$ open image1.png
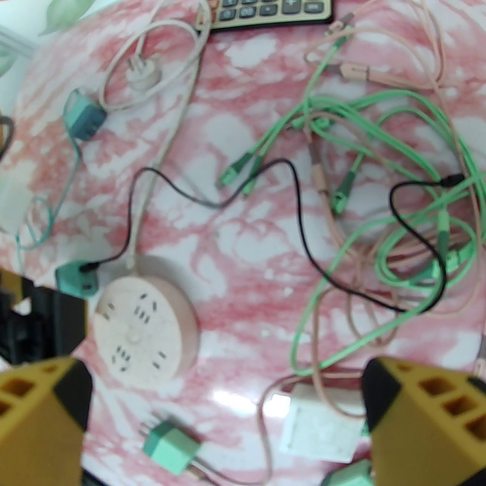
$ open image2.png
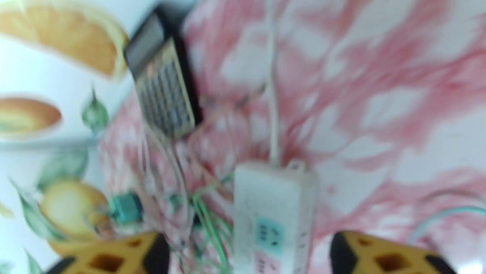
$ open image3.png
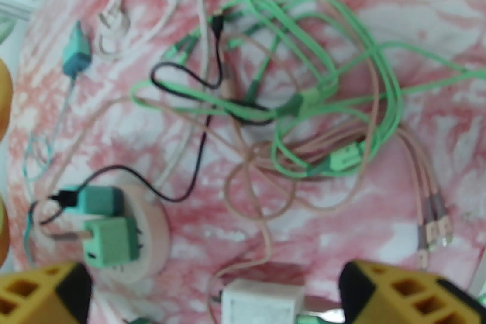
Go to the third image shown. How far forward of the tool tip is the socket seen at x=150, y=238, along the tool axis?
11.7 centimetres.

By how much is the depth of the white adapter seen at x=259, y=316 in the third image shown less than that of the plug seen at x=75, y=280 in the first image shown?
11.1 centimetres.

